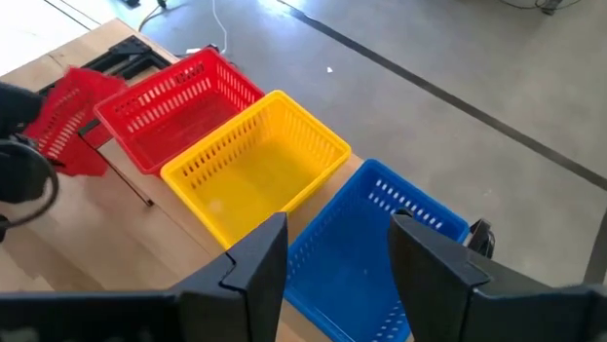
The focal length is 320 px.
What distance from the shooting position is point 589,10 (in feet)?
8.102

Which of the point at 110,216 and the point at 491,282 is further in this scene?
the point at 110,216

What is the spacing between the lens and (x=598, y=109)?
75.73 inches

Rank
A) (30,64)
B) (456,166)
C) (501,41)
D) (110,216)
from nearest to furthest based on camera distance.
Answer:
(110,216) → (30,64) → (456,166) → (501,41)

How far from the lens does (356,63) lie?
1.968m

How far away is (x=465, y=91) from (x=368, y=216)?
6.238 feet

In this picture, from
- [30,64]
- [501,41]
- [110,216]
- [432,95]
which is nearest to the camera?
[110,216]

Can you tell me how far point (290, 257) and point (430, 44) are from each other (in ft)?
7.354

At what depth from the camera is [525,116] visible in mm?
1853

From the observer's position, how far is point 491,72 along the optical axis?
2023mm

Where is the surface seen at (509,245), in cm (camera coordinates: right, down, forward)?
(94.8, 34.1, 143.3)

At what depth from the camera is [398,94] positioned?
1.863m

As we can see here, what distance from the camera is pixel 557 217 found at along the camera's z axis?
4.999ft

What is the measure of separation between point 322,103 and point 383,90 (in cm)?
38.8

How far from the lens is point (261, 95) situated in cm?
36.4

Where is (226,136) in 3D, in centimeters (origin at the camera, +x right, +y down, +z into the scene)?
(-7.9, -3.5, 32.9)

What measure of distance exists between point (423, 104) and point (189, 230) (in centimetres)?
167.9

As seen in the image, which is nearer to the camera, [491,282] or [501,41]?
[491,282]

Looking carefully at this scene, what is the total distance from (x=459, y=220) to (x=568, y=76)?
249.0 cm

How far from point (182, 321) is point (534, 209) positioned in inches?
74.95

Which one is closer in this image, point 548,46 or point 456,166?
point 456,166

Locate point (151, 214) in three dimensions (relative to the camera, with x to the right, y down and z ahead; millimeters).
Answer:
(-236, 68, 495)

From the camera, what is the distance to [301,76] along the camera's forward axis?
1.874 m
